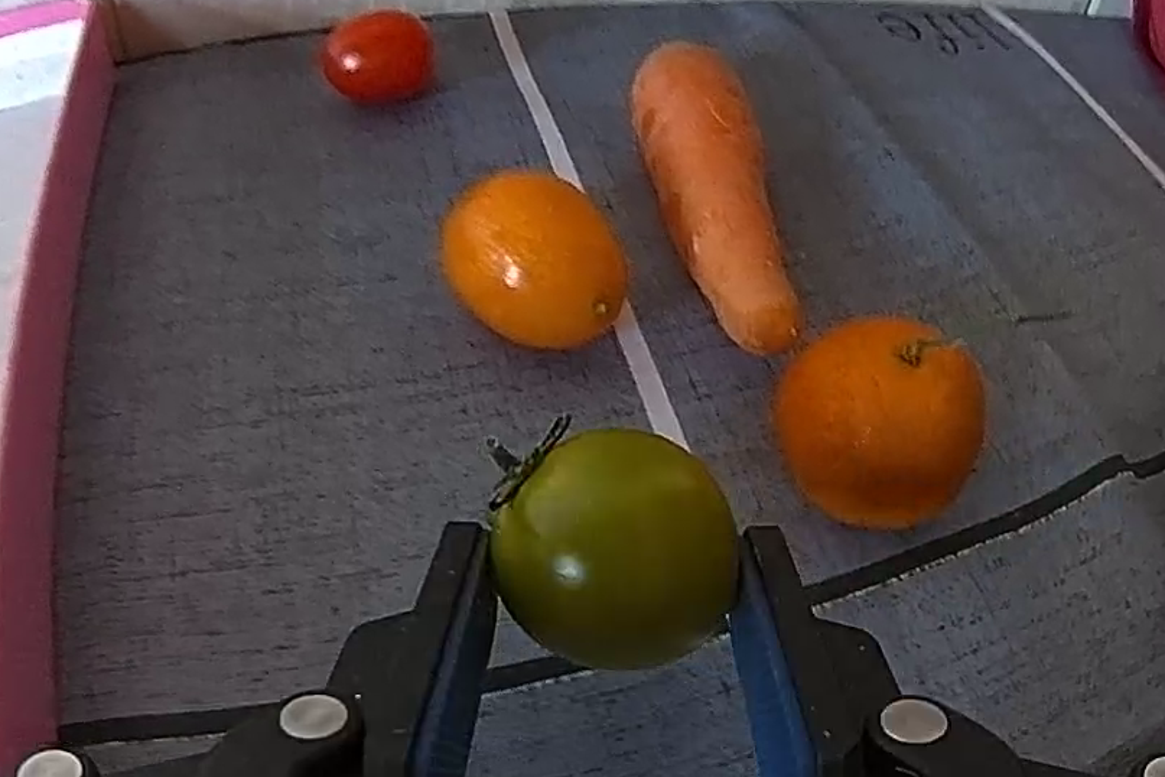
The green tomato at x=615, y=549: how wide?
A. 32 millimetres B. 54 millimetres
A
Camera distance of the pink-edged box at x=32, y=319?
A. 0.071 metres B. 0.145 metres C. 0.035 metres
B
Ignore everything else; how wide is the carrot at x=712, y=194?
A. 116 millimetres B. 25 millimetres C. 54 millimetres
B
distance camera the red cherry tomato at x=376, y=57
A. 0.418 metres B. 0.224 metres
B
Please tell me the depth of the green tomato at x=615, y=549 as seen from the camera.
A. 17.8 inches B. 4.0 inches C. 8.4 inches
B
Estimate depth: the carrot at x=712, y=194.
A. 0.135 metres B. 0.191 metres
B
